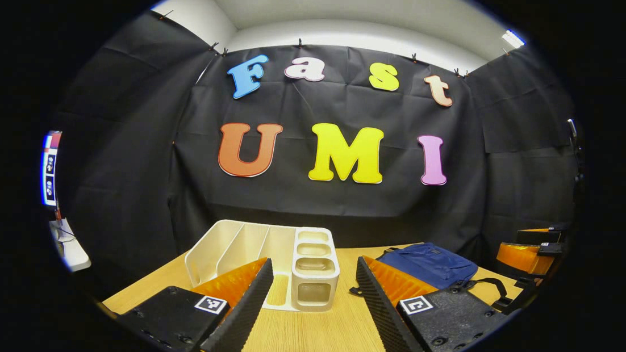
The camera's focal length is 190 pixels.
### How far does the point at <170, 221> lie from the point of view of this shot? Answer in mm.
around 639 mm

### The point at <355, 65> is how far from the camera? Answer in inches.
around 32.4 in

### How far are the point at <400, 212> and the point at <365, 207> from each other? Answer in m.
around 0.186 m

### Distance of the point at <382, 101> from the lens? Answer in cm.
around 80.7 cm

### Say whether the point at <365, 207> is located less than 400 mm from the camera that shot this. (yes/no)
no

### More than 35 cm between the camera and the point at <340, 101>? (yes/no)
yes

